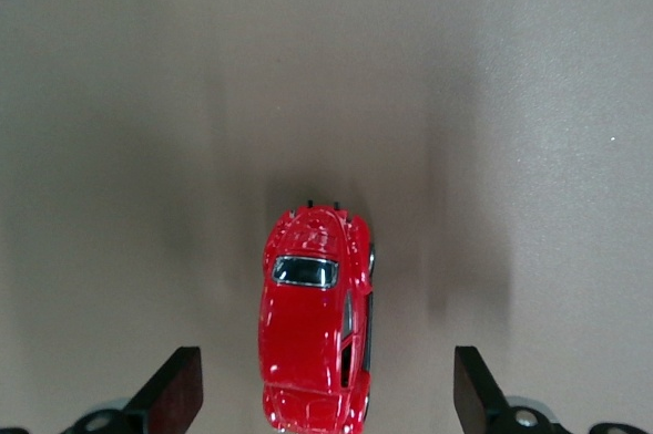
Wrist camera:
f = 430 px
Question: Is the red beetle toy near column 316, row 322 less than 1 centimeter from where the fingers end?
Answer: No

